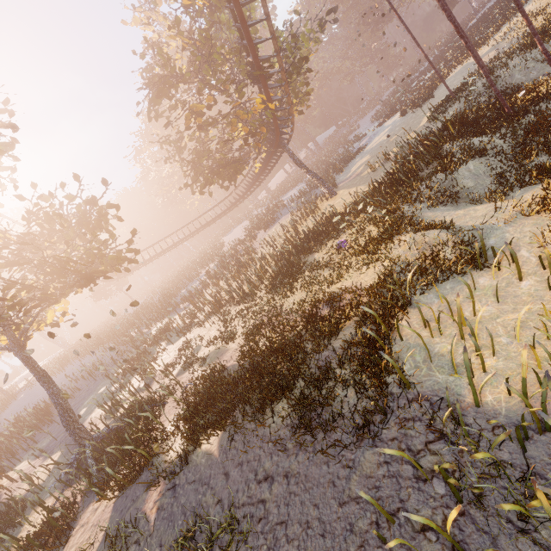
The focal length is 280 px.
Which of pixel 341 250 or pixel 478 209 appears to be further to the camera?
pixel 341 250

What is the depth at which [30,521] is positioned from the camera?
10.4 metres

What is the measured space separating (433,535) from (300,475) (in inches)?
101

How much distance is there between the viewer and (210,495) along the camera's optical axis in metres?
6.66

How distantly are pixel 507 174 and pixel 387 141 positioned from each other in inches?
733

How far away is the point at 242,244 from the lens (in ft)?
107

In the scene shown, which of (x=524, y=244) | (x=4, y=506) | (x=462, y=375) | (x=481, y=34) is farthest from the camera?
(x=481, y=34)

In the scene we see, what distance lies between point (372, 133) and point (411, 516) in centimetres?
4328

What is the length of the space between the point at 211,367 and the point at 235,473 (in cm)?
611

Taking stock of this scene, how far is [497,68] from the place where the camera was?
1759 cm

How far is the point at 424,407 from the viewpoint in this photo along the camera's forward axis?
5137 mm

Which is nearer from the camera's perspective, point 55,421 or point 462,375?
point 462,375

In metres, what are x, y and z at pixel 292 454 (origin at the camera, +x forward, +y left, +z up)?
(6.14, -0.37, -3.98)

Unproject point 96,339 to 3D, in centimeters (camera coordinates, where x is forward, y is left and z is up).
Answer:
(2948, 1912, -686)

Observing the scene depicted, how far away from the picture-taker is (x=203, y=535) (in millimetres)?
5910

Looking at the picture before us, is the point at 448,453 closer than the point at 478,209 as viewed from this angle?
Yes

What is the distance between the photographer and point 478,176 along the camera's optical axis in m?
11.5

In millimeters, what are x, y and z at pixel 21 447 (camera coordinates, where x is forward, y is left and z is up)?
(16203, 14912, -10102)

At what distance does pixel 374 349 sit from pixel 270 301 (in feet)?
23.7

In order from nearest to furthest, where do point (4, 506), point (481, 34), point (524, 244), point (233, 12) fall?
1. point (524, 244)
2. point (4, 506)
3. point (233, 12)
4. point (481, 34)

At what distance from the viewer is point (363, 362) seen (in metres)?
6.98

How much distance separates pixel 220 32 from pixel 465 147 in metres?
19.9

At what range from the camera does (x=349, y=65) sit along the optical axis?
76.8 meters
